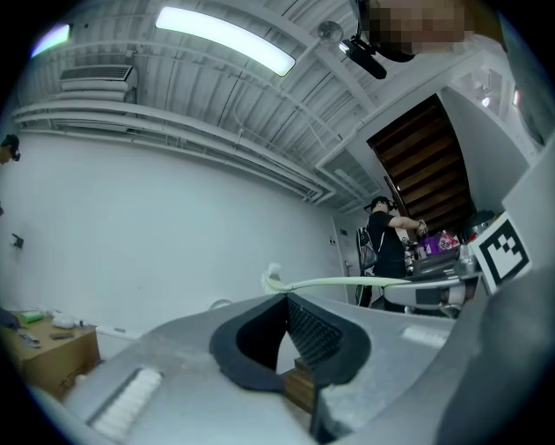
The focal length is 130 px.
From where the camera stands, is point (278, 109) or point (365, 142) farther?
point (365, 142)

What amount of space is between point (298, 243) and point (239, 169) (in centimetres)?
136.2

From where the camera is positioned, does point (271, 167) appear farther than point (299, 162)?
No

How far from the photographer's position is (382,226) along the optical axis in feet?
3.57

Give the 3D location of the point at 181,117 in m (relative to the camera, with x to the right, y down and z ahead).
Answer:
(-0.945, -1.032, 0.940)

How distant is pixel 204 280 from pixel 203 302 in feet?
0.62

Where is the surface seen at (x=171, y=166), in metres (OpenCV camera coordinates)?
(-1.219, -0.639, 1.225)

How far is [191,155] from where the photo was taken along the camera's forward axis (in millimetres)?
1429

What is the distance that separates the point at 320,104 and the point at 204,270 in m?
2.13

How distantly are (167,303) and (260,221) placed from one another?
4.179 feet

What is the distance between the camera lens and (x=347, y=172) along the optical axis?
208.1 centimetres

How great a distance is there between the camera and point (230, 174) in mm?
1675

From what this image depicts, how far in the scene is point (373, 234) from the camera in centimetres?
114.7

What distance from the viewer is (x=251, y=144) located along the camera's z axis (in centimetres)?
134.0

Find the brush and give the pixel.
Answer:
(348,283)

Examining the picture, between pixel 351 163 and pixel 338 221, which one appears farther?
pixel 338 221

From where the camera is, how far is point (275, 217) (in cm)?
181.8

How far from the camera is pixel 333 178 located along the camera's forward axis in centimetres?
193.8
